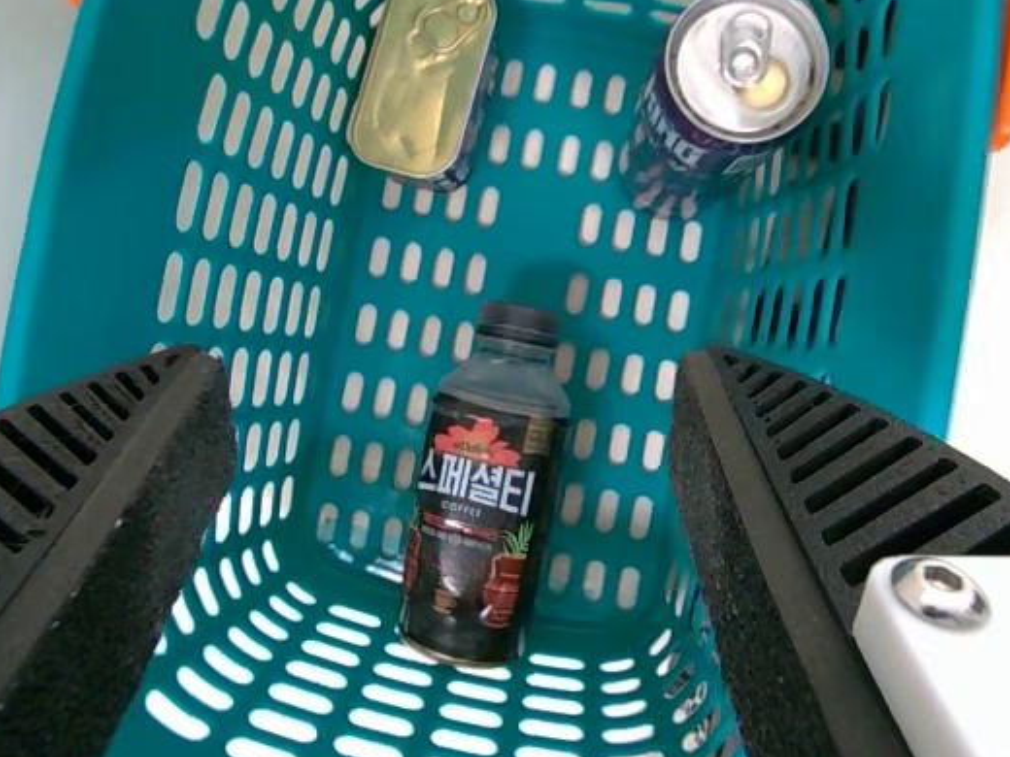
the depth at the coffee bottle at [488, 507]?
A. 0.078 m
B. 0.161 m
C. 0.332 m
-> C
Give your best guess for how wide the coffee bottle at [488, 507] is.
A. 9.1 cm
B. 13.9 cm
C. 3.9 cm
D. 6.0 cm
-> D
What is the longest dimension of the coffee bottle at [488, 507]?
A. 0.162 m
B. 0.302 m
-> A
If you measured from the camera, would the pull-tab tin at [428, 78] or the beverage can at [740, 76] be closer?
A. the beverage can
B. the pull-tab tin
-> A
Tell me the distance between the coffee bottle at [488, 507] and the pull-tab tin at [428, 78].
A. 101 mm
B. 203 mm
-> B
